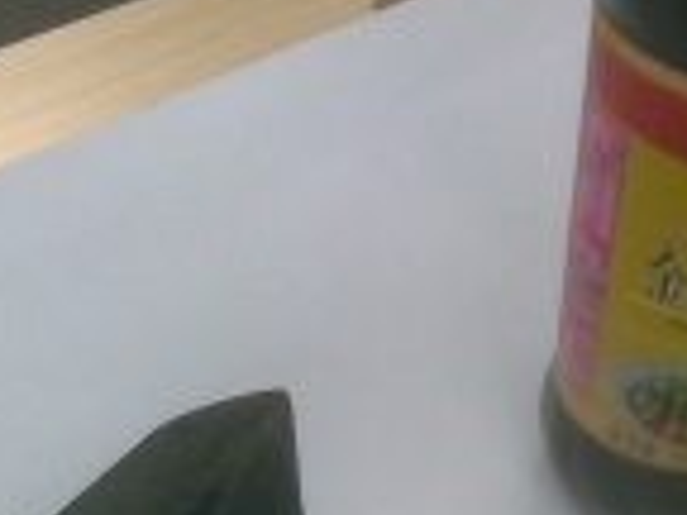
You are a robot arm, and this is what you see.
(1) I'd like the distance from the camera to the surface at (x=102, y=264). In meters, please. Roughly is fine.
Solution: 0.34 m
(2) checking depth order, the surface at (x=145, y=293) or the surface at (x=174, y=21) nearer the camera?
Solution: the surface at (x=145, y=293)
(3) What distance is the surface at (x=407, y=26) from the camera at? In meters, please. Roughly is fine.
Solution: 0.44 m
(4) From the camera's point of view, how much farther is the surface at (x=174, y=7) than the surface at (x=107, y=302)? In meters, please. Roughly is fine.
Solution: 0.17 m
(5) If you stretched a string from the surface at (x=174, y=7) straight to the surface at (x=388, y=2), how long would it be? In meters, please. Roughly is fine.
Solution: 0.09 m
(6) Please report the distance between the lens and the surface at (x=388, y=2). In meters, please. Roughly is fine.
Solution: 0.50 m
